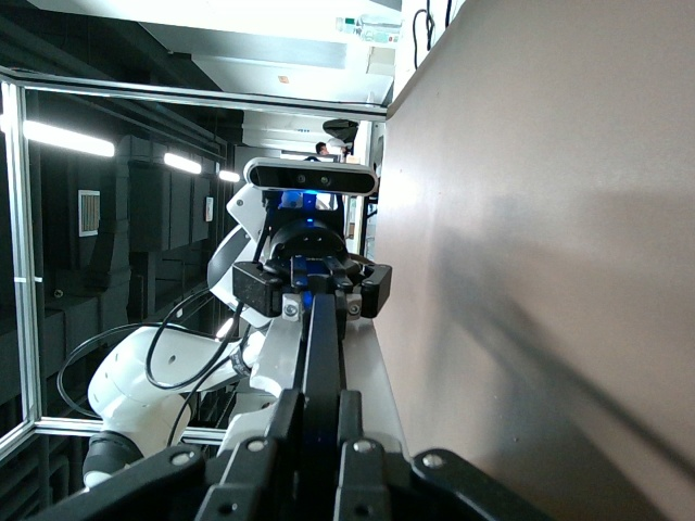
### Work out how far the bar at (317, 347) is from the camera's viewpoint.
19.3 centimeters

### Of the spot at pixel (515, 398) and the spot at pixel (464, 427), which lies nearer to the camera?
the spot at pixel (515, 398)

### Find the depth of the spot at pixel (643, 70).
22.6 centimeters

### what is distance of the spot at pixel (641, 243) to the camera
21.6 centimeters

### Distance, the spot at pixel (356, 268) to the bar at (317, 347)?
12.4 centimeters

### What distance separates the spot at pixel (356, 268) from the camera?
31.1 centimeters

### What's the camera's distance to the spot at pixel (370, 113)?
134.1 centimeters

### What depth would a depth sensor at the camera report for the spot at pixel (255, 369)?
24.3 centimeters

